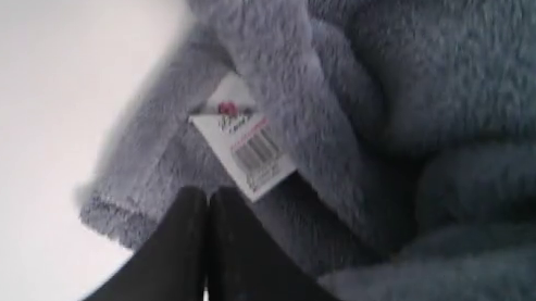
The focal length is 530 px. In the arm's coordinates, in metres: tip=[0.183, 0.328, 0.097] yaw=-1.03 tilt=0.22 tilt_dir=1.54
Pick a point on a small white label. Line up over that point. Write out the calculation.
Small white label: pixel (246, 142)
Where the gripper would land: (243, 140)
Error right in the image ≈ 0.002 m
Error up in the image ≈ -0.001 m
Image right, in the arm's axes = (cos(yaw), sin(yaw)) = (cos(-1.03), sin(-1.03)) = (0.515, -0.857)
Image up, in the arm's axes = (-sin(yaw), cos(yaw)) = (0.857, 0.515)
Move = error right * image right + error up * image up = 0.002 * (0.515, -0.857) + (-0.001) * (0.857, 0.515) = (0.000, -0.002) m
New position = tip + move = (0.183, 0.328) + (0.000, -0.002) = (0.183, 0.326) m
Distance to move = sqrt(0.000^2 + (-0.002)^2) = 0.002 m
Already lined up (within 0.02 m)? 0.002 < 0.02, so yes
